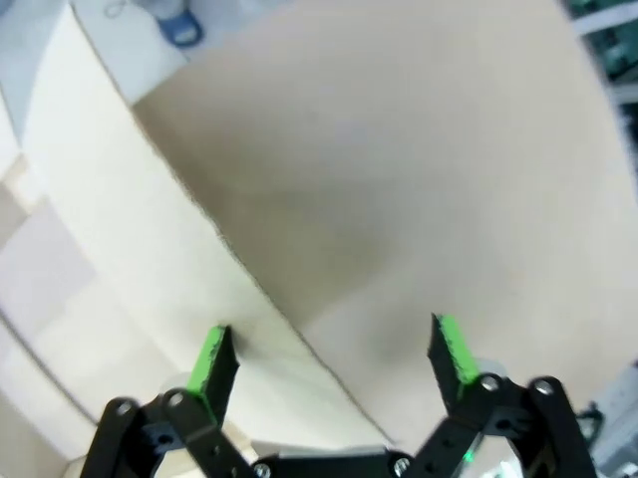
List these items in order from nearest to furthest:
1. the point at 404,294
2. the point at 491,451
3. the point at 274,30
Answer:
the point at 274,30 < the point at 404,294 < the point at 491,451

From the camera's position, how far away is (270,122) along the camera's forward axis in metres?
0.277

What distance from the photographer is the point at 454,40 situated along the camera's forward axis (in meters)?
0.272

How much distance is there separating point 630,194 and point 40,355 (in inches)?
28.03

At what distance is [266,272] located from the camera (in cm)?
30.5

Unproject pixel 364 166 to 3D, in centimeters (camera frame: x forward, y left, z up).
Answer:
(29.2, -3.7, 6.6)

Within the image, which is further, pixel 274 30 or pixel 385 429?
pixel 385 429

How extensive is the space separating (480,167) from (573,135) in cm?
12.9

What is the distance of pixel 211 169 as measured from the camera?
11.05 inches

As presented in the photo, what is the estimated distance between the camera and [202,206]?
287 millimetres

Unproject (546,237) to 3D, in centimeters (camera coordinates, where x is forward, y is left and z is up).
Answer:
(32.4, -23.4, 0.9)

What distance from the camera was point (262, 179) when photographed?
28.7cm

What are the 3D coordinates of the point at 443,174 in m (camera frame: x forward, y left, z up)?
(0.299, -0.107, 0.063)

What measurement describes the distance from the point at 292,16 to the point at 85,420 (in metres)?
0.469

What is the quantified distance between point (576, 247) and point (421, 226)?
198 mm

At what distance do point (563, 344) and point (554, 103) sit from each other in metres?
0.278

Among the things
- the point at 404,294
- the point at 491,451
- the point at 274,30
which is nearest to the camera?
the point at 274,30

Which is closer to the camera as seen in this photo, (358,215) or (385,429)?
(358,215)

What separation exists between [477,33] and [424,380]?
0.346 meters

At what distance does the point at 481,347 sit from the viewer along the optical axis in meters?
0.345

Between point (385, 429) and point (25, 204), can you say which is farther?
point (385, 429)

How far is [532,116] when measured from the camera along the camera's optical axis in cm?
29.4

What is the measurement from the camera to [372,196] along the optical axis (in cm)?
29.8
